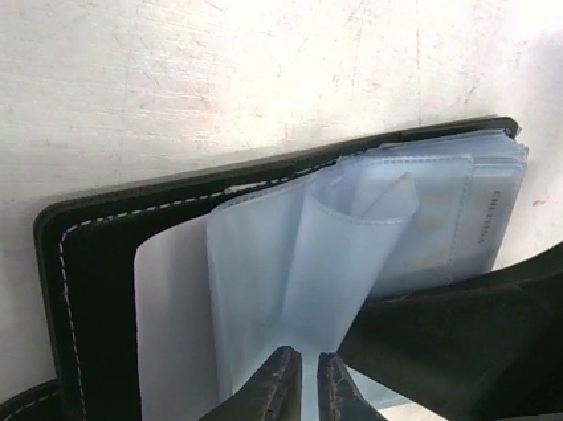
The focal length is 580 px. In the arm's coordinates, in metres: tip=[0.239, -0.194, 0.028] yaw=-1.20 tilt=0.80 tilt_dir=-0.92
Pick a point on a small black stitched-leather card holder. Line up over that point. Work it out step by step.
Small black stitched-leather card holder: at (90, 229)
Where the gripper would land: (286, 345)
Offset right in the image ≈ -0.037 m
Offset up in the image ≈ 0.049 m
Image right, in the arm's axes = (cos(yaw), sin(yaw)) = (cos(-1.20), sin(-1.20)) = (0.362, -0.932)
Image up, in the arm's axes = (-sin(yaw), cos(yaw)) = (0.932, 0.362)
Move = offset right × image right + offset up × image up = -0.037 × (0.362, -0.932) + 0.049 × (0.932, 0.362) = (0.032, 0.052) m
Goal = tip + move = (0.239, -0.194) + (0.032, 0.052) = (0.271, -0.142) m
Distance to move = √(0.032² + 0.052²) = 0.061 m
Lined up before the move (within 0.02 m)? 0.061 ≥ 0.02, so no
